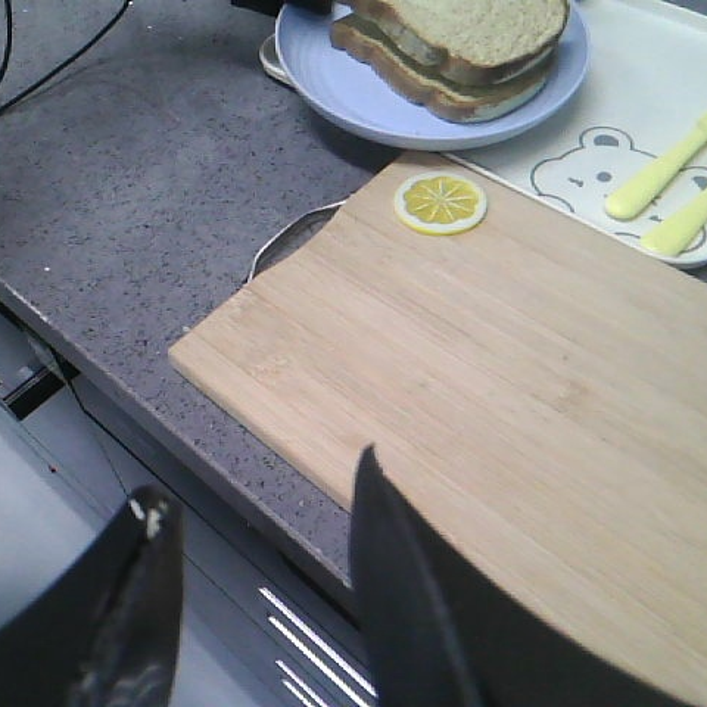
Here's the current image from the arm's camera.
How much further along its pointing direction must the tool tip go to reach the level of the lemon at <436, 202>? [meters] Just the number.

0.371

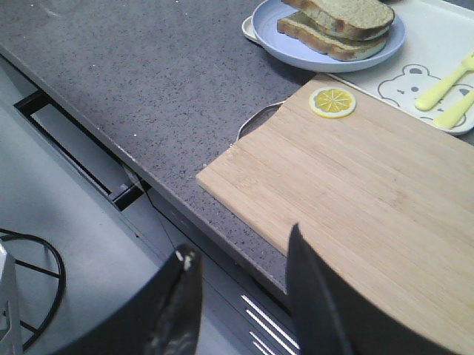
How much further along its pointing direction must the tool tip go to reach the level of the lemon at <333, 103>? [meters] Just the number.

0.369

